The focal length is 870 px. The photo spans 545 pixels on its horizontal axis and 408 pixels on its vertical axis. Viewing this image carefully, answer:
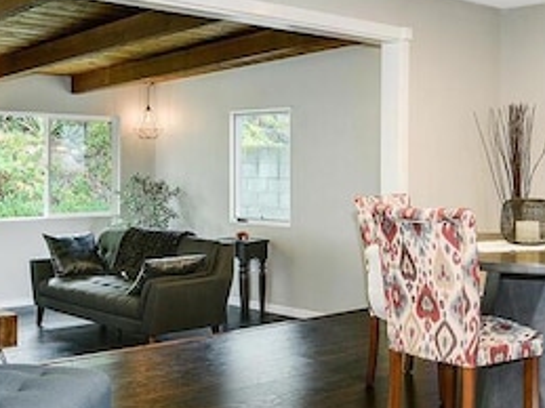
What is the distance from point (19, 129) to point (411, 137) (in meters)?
5.28

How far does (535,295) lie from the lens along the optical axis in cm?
380

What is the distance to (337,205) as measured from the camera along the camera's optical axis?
811cm

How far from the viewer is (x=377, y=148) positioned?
7.70 metres

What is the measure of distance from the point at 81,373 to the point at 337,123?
555 centimetres

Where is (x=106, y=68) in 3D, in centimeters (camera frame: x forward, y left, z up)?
(972, 189, 155)

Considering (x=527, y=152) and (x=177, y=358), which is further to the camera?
(x=527, y=152)

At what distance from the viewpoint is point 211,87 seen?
9567 millimetres

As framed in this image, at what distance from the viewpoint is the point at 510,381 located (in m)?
3.83

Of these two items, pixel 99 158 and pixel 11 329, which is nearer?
pixel 11 329

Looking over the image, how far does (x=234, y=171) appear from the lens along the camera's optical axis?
9.35 meters

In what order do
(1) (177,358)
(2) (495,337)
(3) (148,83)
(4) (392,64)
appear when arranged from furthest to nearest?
(3) (148,83) → (4) (392,64) → (1) (177,358) → (2) (495,337)

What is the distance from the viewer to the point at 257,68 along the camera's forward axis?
8.93m

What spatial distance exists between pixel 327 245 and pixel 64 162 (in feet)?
12.0

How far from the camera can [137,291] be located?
24.1 ft

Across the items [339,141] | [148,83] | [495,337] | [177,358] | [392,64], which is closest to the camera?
[495,337]

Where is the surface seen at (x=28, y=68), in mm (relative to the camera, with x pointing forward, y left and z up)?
(8236, 2370, 1318)

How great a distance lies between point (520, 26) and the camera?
699cm

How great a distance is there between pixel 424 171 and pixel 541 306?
2.71 meters

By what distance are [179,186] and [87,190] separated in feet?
4.05

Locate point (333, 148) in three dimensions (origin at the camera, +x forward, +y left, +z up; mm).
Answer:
(8139, -558, 524)

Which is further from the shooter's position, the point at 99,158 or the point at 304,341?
the point at 99,158

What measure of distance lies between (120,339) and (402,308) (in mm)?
5071
